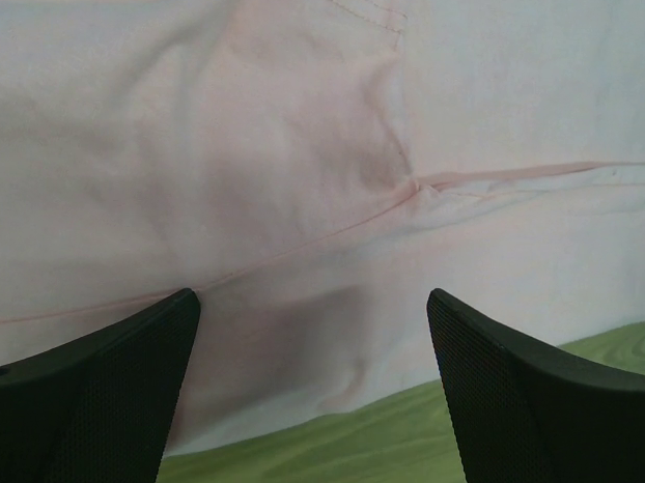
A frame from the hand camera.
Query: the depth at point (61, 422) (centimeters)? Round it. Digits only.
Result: 8
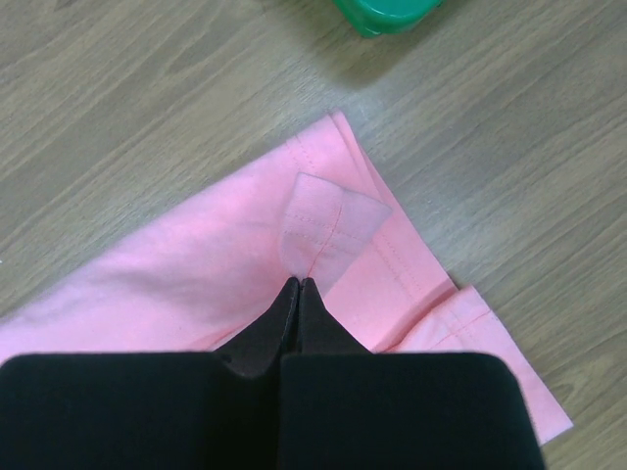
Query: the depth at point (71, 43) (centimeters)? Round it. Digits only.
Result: 20
